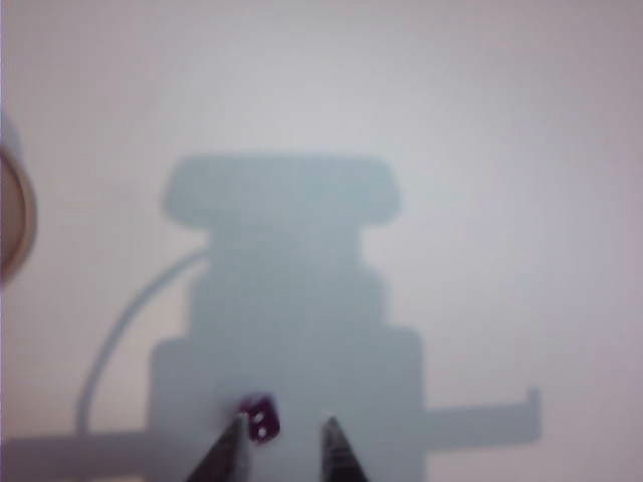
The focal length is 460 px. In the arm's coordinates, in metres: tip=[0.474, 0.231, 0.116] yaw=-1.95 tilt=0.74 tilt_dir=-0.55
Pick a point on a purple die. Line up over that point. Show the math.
Purple die: pixel (261, 421)
Spot straight below the gripper: (275, 376)
Offset right in the picture ≈ -0.005 m
Offset up in the picture ≈ -0.013 m
Picture right, in the arm's axes = (cos(yaw), sin(yaw)) = (cos(-1.95), sin(-1.95)) = (-0.370, -0.929)
Picture up, in the arm's axes = (-sin(yaw), cos(yaw)) = (0.929, -0.370)
Move = offset right × picture right + offset up × picture up = -0.005 × (-0.370, -0.929) + (-0.013) × (0.929, -0.370) = (-0.010, 0.009) m
Goal = tip + move = (0.474, 0.231) + (-0.010, 0.009) = (0.464, 0.240) m
Distance to move = √((-0.010)² + 0.009²) = 0.013 m
Lined up before moving (within 0.02 m)? 0.013 < 0.02, so yes
